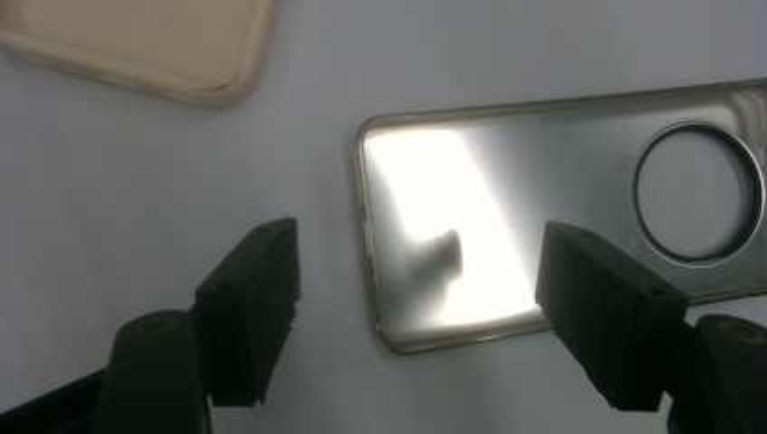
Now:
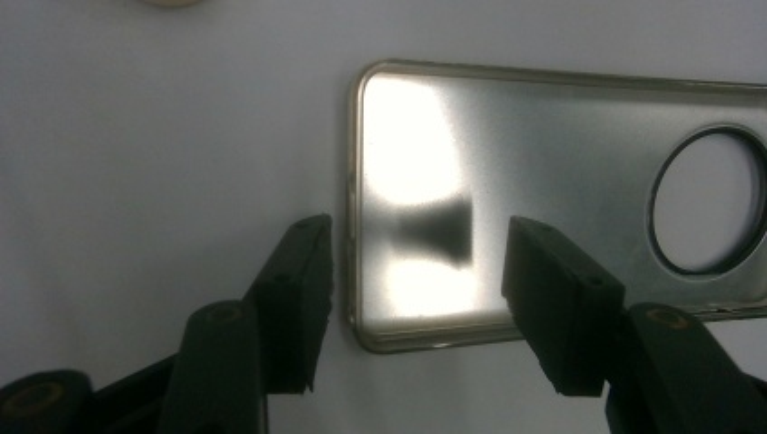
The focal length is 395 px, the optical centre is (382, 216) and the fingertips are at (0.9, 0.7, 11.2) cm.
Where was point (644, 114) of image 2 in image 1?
[609, 125]
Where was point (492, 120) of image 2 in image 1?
[476, 149]
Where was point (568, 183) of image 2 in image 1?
[552, 191]
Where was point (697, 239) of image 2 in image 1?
[691, 227]
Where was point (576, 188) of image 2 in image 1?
[559, 195]
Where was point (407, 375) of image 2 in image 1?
[436, 375]
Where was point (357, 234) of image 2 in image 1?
[373, 252]
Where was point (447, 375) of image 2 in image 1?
[469, 374]
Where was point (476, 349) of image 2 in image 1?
[496, 345]
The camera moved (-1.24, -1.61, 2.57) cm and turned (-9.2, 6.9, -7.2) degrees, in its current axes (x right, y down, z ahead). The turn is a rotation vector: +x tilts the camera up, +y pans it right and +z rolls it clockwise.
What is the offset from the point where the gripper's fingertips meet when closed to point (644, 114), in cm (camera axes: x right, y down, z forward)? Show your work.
Same point in image 1: (609, 125)
Lens distortion: small
With the camera's turn undone = (609, 125) rotated by (9.2, -6.9, 7.2) degrees = (571, 90)
Shift in x = 571 − 644 = -73 px
Pixels from centre = 571 − 382 = 189 px
Depth = (focal length × move right − pixels from centre × move ahead) / shift = (395 × (-1.24) − 189 × 2.57) / (-73) = (-489.8 − 485.73) / (-73) = -975.53 / (-73) = 13.4 cm
Right of the camera = (x − centre x) × depth / focal length = (644 − 382) × 13.4 / 395 = 8.9 cm
Down from the camera = (y − centre y) × depth / focal length = (114 − 216) × 13.4 / 395 = -3.5 cm
Offset = (right, down, depth) − fingertips = (8.9, -3.5, 13.4) − (0.9, 0.7, 11.2) = (8.0, -4.2, 2.2) cm
Would the fingertips close on that exact spot? no
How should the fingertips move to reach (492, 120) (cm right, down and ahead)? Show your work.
Same point in image 1: (476, 149)
Lens distortion: small
With the camera's turn undone = (476, 149) rotated by (9.2, -6.9, 7.2) degrees = (441, 94)
Shift in x = 441 − 492 = -51 px
Pixels from centre = 441 − 382 = 59 px
Depth = (focal length × move right − pixels from centre × move ahead) / shift = (395 × (-1.24) − 59 × 2.57) / (-51) = (-489.8 − 151.63) / (-51) = -641.43 / (-51) = 12.6 cm
Right of the camera = (x − centre x) × depth / focal length = (492 − 382) × 12.6 / 395 = 3.5 cm
Down from the camera = (y − centre y) × depth / focal length = (120 − 216) × 12.6 / 395 = -3.1 cm
Offset = (right, down, depth) − fingertips = (3.5, -3.1, 12.6) − (0.9, 0.7, 11.2) = (2.6, -3.8, 1.4) cm
Would the fingertips close on that exact spot? no
